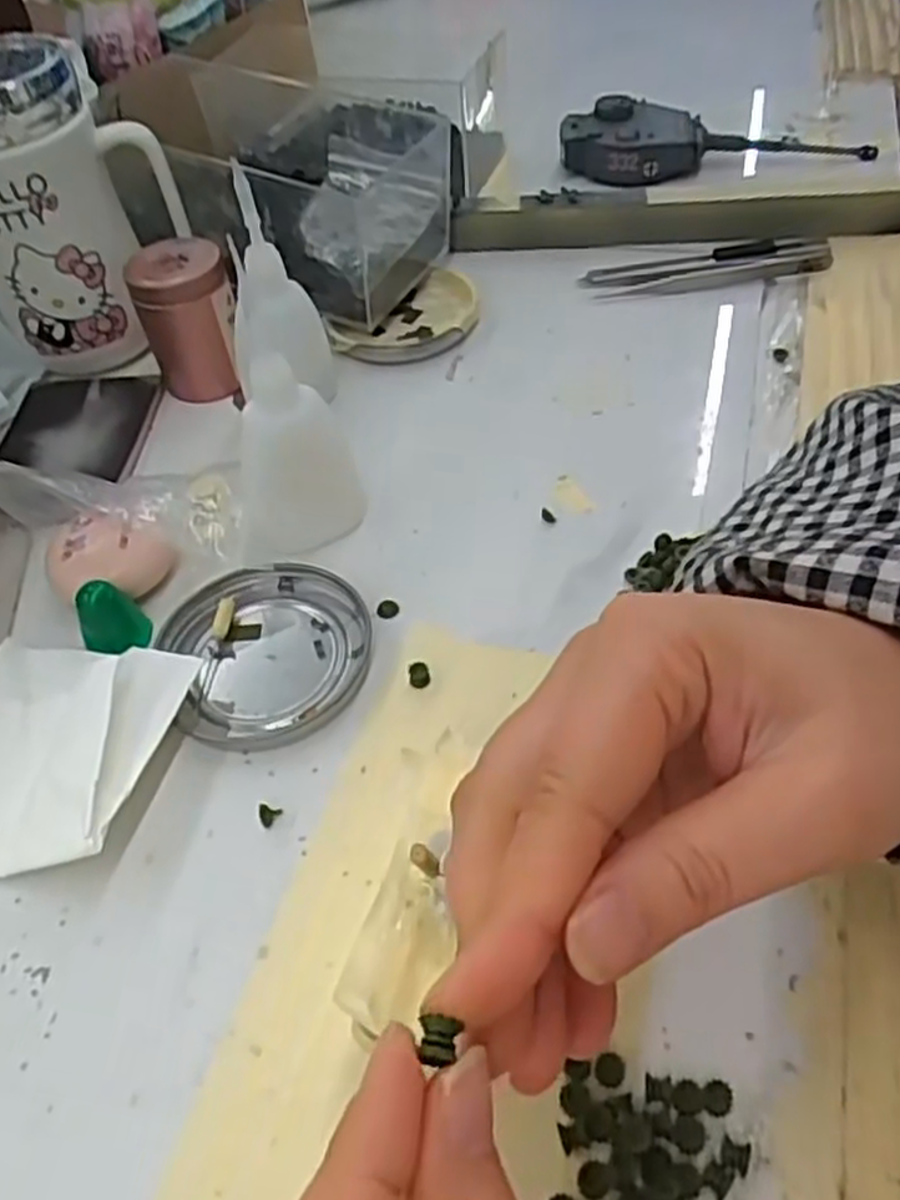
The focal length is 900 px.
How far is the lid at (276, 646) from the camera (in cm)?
33.4
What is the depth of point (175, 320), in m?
0.412
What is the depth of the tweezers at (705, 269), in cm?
48.2
